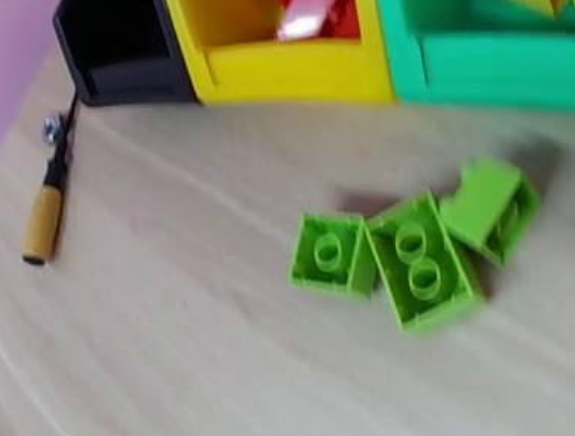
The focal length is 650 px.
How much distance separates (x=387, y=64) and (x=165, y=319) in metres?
0.185

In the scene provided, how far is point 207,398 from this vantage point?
1.030 feet

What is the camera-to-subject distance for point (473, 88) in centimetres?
23.6

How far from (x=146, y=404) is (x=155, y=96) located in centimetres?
17.3

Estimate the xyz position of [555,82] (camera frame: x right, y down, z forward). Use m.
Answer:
(0.097, -0.050, 0.216)

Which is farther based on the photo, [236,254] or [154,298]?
[154,298]

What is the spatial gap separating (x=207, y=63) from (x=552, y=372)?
0.718 feet

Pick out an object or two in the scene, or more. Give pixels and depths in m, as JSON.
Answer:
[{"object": "orange handle", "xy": [43, 218], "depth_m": 0.427}]

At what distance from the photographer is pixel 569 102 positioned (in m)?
0.215

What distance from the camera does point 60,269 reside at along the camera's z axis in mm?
423

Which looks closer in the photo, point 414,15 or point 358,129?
point 414,15

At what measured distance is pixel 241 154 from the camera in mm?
349

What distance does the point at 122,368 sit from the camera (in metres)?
0.357

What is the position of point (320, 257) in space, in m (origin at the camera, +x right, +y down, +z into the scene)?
(0.014, 0.017, 0.275)

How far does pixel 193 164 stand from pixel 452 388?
20.0cm

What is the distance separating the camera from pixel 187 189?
367 mm

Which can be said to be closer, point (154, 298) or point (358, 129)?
point (358, 129)

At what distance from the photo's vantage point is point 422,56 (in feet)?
0.795
